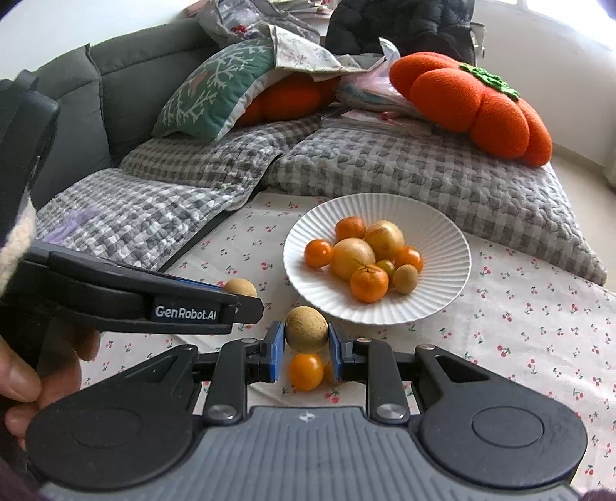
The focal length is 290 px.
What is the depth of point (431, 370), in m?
0.073
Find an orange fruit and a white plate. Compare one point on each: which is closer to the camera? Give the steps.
Orange fruit: at (306, 371), depth ≈ 23.1 cm
White plate: at (443, 239), depth ≈ 31.4 cm
Compare the depths: 23.1 < 31.4
Closer: orange fruit
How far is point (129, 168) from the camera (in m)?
0.636
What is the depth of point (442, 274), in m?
0.281
